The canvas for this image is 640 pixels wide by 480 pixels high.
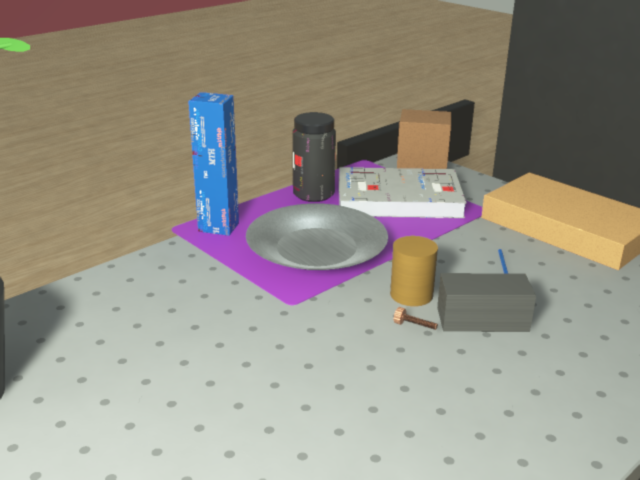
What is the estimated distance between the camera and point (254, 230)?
3.328ft

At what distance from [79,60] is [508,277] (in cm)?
426.2

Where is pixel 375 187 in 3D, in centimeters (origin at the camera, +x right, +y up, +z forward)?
(8.2, 7.8, 113.0)

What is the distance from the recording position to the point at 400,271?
34.65 inches

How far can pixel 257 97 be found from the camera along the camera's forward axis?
157.75 inches

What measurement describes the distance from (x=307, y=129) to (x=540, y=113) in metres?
0.58

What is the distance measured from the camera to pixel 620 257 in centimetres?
96.4

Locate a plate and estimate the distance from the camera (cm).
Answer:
(316, 236), 103.4 cm

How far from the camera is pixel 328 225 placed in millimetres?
1058

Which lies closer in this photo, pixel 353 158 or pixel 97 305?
pixel 97 305

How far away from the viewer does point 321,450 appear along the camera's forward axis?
2.244 ft

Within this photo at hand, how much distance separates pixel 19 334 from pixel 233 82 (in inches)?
139.68

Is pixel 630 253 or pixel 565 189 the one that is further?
pixel 565 189

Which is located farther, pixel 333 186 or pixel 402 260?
pixel 333 186

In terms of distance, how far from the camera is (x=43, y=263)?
8.037 ft

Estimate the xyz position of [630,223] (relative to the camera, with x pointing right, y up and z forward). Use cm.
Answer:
(41.2, 2.2, 100.9)

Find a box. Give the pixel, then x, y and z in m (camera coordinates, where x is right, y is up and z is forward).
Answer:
(567,219), at (0.331, 0.027, 1.018)

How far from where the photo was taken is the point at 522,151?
1516 millimetres

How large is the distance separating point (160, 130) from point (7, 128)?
28.13 inches
